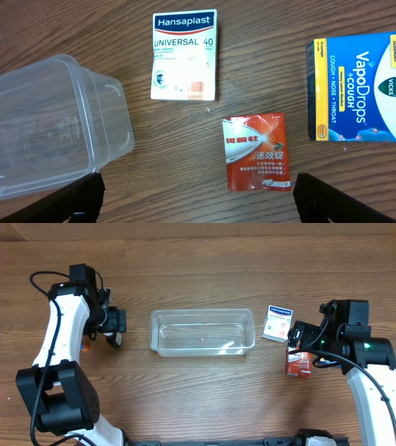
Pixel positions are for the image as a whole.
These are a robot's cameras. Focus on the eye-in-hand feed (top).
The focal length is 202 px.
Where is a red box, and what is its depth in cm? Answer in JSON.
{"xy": [256, 152], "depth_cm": 22.8}
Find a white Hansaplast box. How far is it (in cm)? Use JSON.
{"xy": [184, 54], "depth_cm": 23.6}
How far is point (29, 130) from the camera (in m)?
0.339
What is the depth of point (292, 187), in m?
0.249
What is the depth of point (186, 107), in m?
0.278
